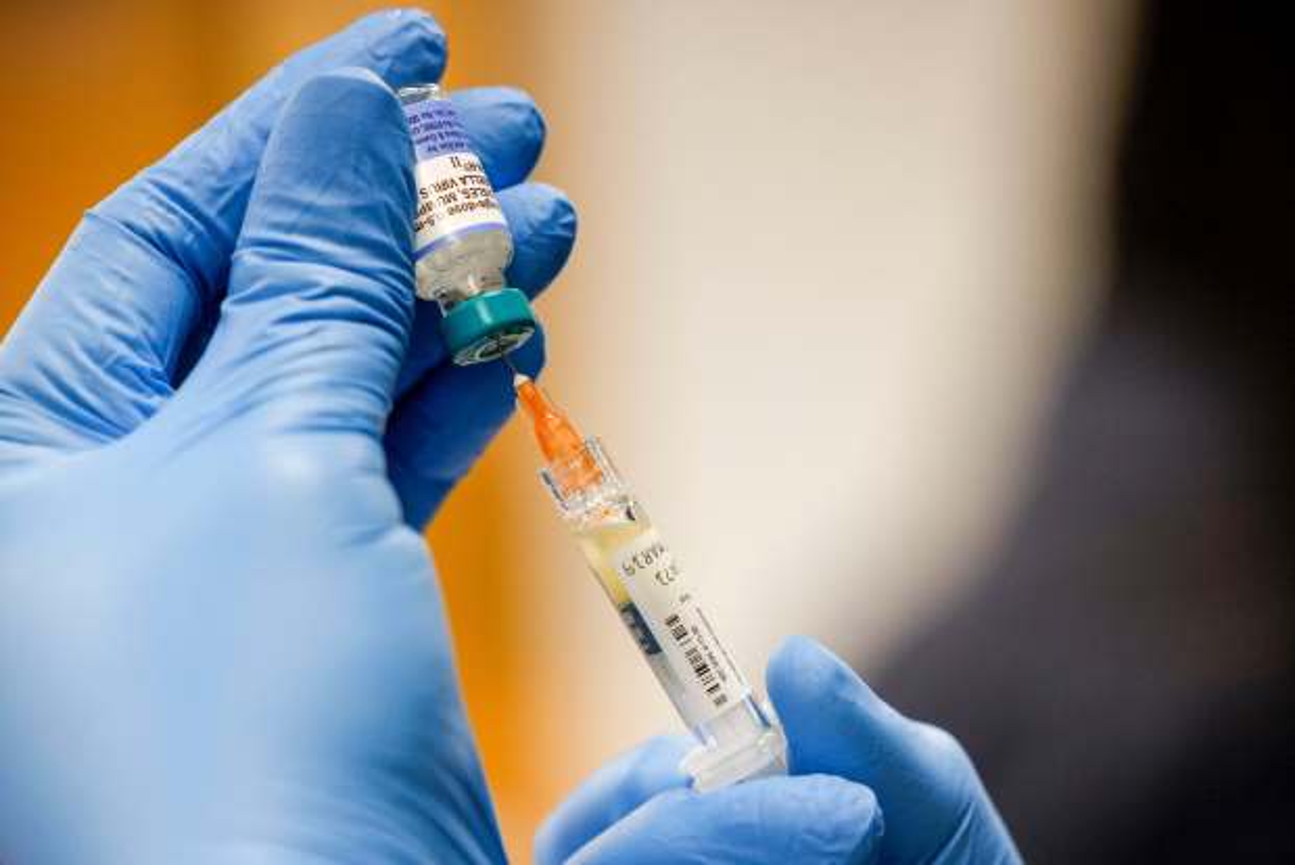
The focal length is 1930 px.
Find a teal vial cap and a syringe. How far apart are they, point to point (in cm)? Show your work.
Teal vial cap: at (487, 326), depth ~ 27.9 cm
Syringe: at (656, 604), depth ~ 28.0 cm
Difference across the image ~ 4.7 cm
Depth difference = 28.0 - 27.9 = 0.1 cm
Straight-line distance = sqrt(difference across the image**2 + depth difference**2) = sqrt(4.7**2 + 0.1**2) = 4.7 cm
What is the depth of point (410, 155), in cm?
28.8
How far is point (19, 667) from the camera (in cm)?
26.0
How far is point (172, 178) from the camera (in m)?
0.303
